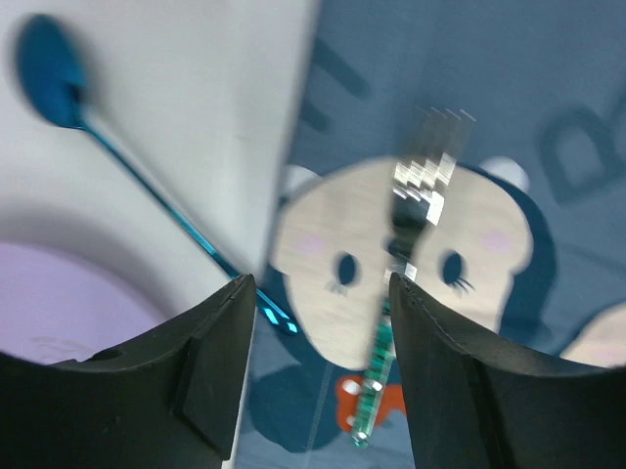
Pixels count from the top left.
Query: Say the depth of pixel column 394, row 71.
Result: 0.171 m.
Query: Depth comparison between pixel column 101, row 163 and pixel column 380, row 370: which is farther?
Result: Pixel column 380, row 370.
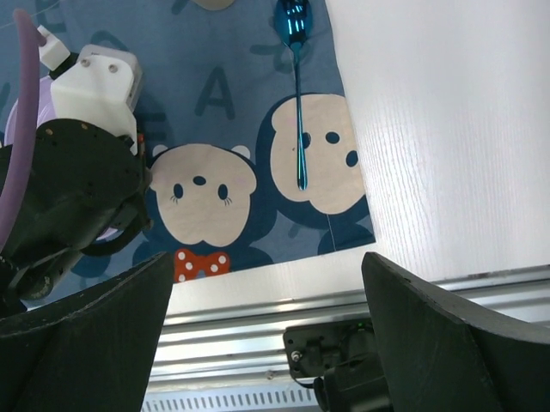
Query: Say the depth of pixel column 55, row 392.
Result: 0.068 m.
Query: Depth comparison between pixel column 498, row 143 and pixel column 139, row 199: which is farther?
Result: Pixel column 498, row 143.
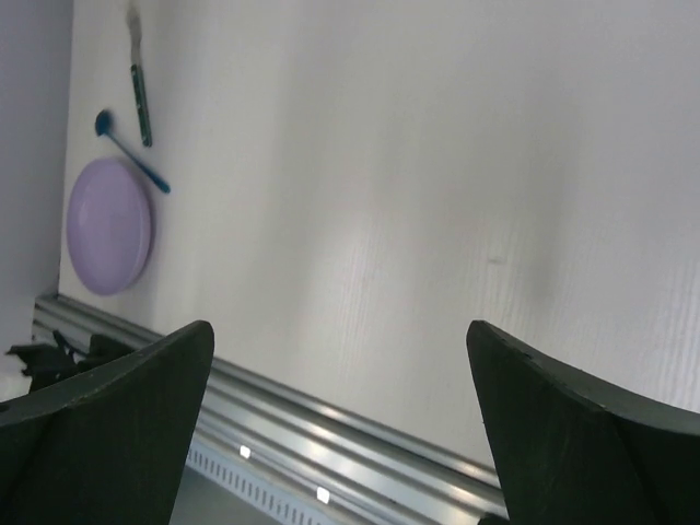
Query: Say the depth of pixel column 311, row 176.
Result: 0.441 m.
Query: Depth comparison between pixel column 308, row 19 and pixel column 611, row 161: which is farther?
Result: Pixel column 308, row 19.
